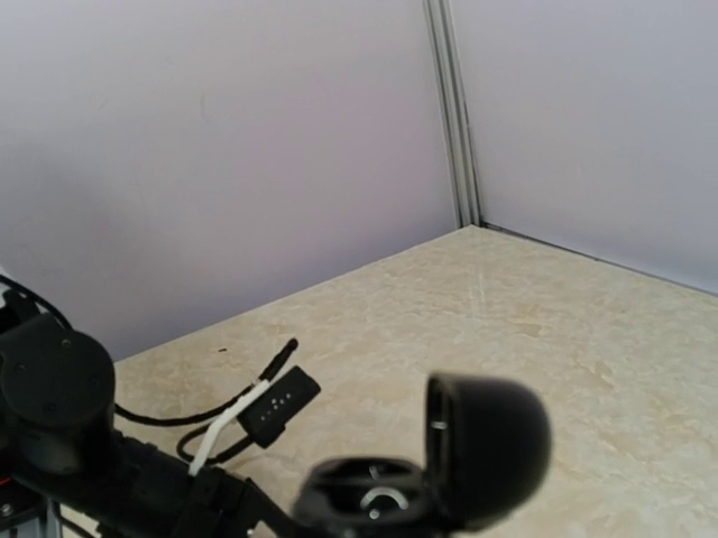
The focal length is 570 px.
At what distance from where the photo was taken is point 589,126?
0.733 metres

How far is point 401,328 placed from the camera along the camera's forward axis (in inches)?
26.81

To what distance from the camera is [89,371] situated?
0.267m

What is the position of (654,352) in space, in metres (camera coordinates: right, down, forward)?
(0.300, 0.083, 0.527)

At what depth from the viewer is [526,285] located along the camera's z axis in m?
0.722

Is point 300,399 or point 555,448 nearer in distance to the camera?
point 300,399

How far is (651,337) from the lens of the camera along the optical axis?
0.551 meters

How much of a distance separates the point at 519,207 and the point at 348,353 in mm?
434

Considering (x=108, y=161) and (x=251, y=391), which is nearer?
(x=251, y=391)

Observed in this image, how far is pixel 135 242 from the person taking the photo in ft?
2.502

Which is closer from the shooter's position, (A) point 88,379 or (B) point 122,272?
(A) point 88,379

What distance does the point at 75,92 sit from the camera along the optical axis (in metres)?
0.675

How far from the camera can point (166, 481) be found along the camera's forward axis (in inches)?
12.27

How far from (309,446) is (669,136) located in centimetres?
54.4

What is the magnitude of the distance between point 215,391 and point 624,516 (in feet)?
1.435

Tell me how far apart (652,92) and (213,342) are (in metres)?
0.639

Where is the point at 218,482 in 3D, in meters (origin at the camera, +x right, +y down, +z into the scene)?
(-0.075, 0.118, 0.302)
